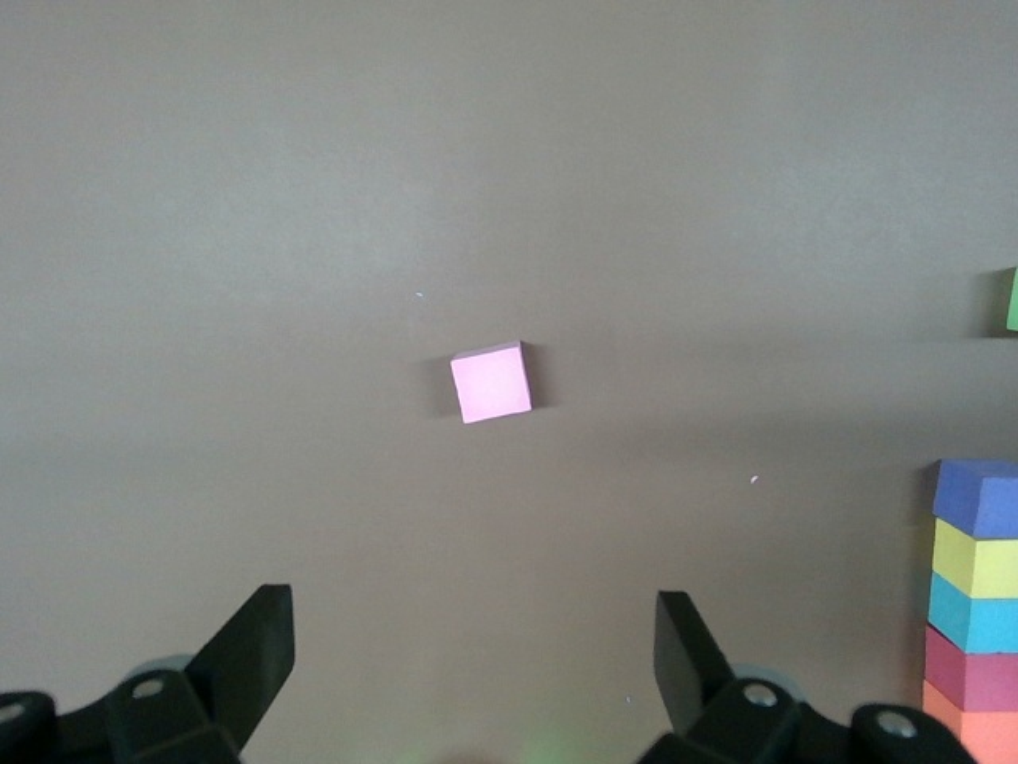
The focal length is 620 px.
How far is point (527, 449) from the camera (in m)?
0.632
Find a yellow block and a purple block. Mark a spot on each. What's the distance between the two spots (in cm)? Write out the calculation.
Yellow block: at (980, 569), depth ≈ 58.1 cm
Purple block: at (977, 489), depth ≈ 57.1 cm
Offset across the image ≈ 7.8 cm
Depth offset = 58.1 - 57.1 = 1.0 cm
Total distance = √(offset across the image² + depth offset²) = √(7.8² + 1.0²) = 7.9 cm
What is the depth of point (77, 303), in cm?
61.5
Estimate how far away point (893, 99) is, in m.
0.560
